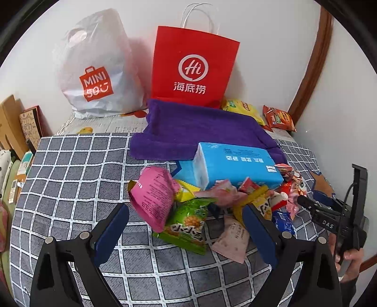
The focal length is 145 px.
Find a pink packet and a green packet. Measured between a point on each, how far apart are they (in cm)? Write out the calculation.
Pink packet: at (153, 194), depth ≈ 16.4 cm
Green packet: at (186, 226), depth ≈ 16.2 cm
Difference in the image plane ≈ 5.6 cm
Depth difference = 16.4 - 16.2 = 0.2 cm
Distance = √(difference in the image plane² + depth difference²) = √(5.6² + 0.2²) = 5.6 cm
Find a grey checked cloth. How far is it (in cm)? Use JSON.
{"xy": [70, 170], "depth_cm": 21.8}
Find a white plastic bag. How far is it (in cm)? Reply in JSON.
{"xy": [96, 71], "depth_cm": 25.9}
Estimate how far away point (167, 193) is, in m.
0.169
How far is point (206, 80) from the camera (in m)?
0.372
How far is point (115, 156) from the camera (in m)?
0.262
